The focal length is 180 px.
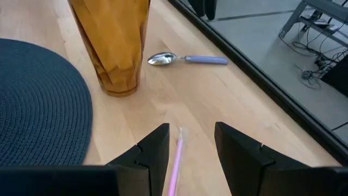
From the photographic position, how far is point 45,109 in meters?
0.234

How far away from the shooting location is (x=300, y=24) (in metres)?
2.571

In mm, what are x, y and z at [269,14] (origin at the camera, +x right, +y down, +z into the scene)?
(1552, -1377, 2830)

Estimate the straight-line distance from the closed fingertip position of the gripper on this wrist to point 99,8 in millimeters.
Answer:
136

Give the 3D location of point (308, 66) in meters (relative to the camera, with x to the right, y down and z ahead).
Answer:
(1.557, -0.385, 2.021)

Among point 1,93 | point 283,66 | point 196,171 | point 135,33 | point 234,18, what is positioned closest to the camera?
point 135,33

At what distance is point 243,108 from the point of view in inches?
11.57

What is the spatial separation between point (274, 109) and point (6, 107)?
39.7 centimetres

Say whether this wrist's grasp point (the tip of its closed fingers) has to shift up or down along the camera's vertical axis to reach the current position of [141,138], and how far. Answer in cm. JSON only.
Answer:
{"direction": "down", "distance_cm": 3.3}

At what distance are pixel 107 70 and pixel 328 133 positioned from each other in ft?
1.110

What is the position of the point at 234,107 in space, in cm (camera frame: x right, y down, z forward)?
(9.9, 1.3, 29.1)

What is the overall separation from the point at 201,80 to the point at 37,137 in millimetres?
253

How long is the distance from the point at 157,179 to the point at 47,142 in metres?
0.200

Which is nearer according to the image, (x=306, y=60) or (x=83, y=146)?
(x=83, y=146)

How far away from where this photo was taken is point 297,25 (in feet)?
8.529

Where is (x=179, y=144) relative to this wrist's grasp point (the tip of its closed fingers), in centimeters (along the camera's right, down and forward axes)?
(-0.3, 4.1, 12.5)

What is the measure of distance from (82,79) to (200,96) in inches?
7.56

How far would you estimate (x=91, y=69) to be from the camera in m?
0.296

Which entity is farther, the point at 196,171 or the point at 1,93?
the point at 1,93

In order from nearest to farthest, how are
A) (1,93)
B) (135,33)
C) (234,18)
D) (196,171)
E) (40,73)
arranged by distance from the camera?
(135,33) → (196,171) → (1,93) → (40,73) → (234,18)

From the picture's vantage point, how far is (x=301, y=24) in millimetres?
2566

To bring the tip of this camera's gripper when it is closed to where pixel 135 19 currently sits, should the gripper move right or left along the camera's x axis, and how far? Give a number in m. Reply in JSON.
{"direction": "left", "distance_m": 0.050}

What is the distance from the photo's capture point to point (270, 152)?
0.067 metres

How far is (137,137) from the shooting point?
231mm

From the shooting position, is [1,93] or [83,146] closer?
[83,146]

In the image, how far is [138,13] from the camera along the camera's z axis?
0.587 feet

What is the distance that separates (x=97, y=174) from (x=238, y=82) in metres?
0.332
